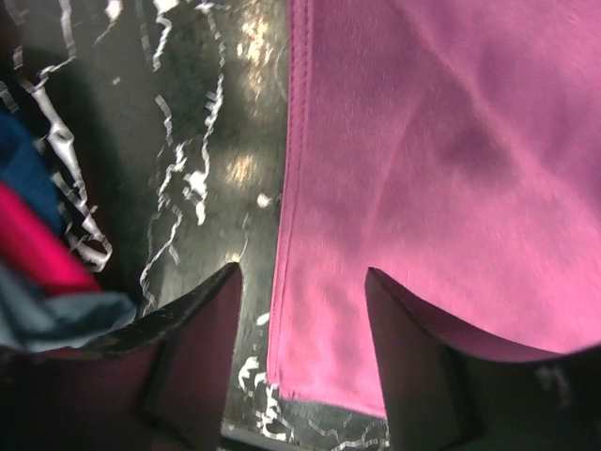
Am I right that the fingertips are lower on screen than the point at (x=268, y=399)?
No.
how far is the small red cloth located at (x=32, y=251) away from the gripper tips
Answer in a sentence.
That's about 13.6 cm.
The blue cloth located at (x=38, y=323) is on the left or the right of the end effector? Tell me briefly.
Left for the blue cloth located at (x=38, y=323).
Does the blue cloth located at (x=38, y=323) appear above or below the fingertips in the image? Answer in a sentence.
In the image, the blue cloth located at (x=38, y=323) is below the fingertips.
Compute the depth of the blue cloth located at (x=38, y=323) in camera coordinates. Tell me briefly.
Looks like 18.0 cm.
